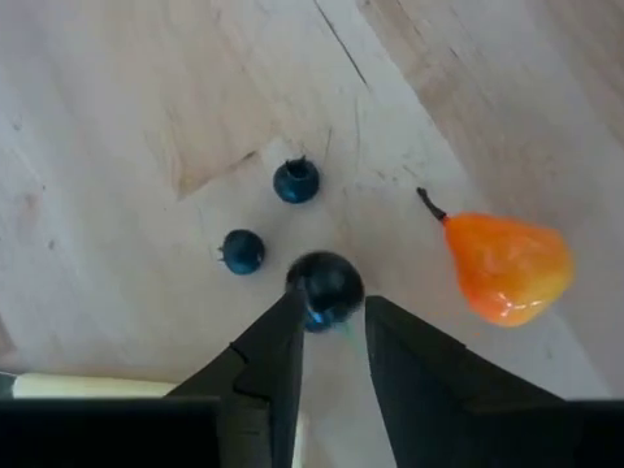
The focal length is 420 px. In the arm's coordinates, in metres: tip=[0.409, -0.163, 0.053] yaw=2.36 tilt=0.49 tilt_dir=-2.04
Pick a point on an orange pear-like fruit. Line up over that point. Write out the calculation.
Orange pear-like fruit: at (514, 259)
Going straight down, the gripper lands at: (338, 309)
Offset right in the picture ≈ 0.047 m
Offset up in the picture ≈ 0.013 m
Picture right, in the arm's axes = (cos(yaw), sin(yaw)) = (cos(2.36), sin(2.36)) = (-0.710, 0.704)
Picture up, in the arm's axes = (-sin(yaw), cos(yaw)) = (-0.704, -0.710)
Move = offset right × picture right + offset up × picture up = 0.047 × (-0.710, 0.704) + 0.013 × (-0.704, -0.710) = (-0.043, 0.024) m
Goal = tip + move = (0.409, -0.163) + (-0.043, 0.024) = (0.366, -0.139) m
Distance to move = √((-0.043)² + 0.024²) = 0.049 m
Lined up to begin with (within 0.02 m)? 0.049 ≥ 0.02, so no
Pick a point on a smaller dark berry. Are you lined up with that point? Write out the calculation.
Smaller dark berry: at (297, 180)
Going straight down, the gripper lands at: (338, 309)
Offset right in the picture ≈ -0.013 m
Offset up in the picture ≈ 0.040 m
Picture right, in the arm's axes = (cos(yaw), sin(yaw)) = (cos(2.36), sin(2.36)) = (-0.710, 0.704)
Picture up, in the arm's axes = (-sin(yaw), cos(yaw)) = (-0.704, -0.710)
Move = offset right × picture right + offset up × picture up = -0.013 × (-0.710, 0.704) + 0.040 × (-0.704, -0.710) = (-0.019, -0.038) m
Goal = tip + move = (0.409, -0.163) + (-0.019, -0.038) = (0.390, -0.201) m
Distance to move = √((-0.019)² + (-0.038)²) = 0.042 m
Lined up (within 0.02 m)? 0.042 ≥ 0.02, so no
